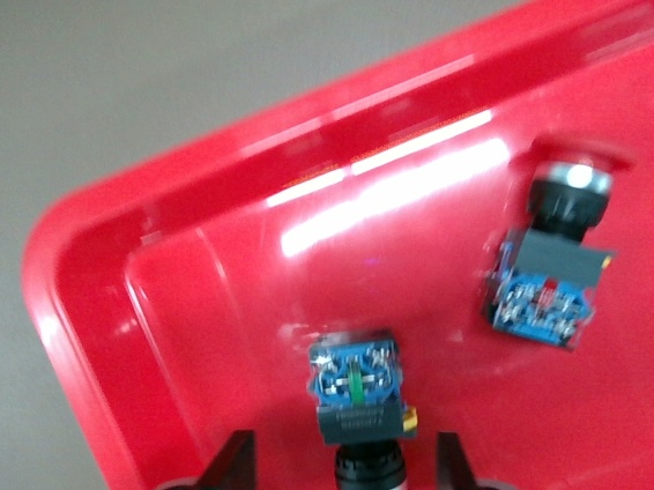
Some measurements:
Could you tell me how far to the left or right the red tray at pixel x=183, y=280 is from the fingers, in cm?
left 7.4 centimetres
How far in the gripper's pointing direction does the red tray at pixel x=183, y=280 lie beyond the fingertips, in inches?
1.5 inches
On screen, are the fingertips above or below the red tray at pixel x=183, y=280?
below
